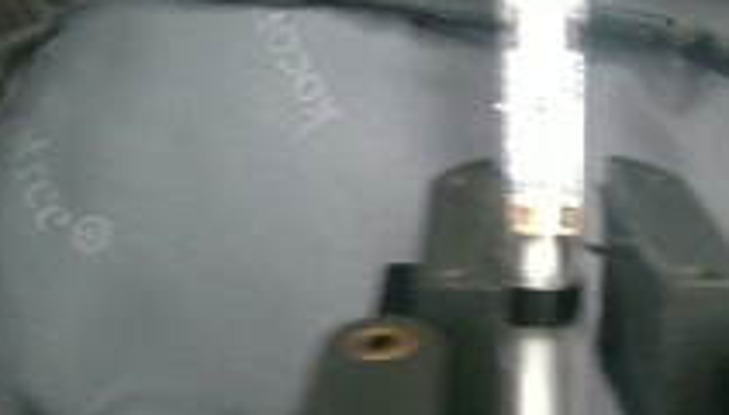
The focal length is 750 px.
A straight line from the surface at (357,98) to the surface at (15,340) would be seven centimetres long.
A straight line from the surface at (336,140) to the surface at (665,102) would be six centimetres long.
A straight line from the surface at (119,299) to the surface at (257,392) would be three centimetres long.
